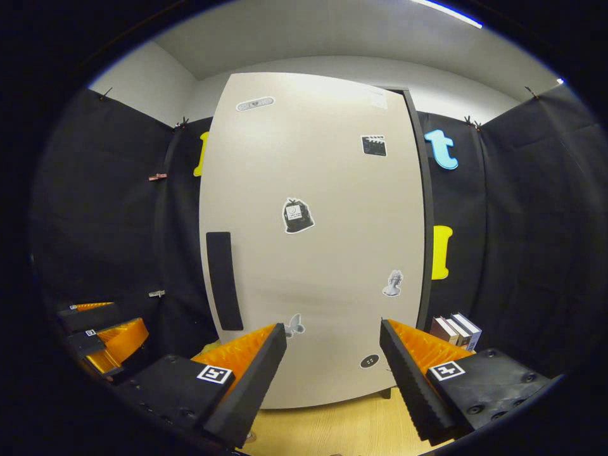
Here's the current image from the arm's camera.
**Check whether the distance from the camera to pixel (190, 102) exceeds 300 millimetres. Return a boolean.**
True

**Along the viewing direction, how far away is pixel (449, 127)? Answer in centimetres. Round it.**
22

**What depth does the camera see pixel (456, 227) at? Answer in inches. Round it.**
9

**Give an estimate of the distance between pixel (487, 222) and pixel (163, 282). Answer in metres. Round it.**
0.69

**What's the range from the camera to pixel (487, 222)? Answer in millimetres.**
204

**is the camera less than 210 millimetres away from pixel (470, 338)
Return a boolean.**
True

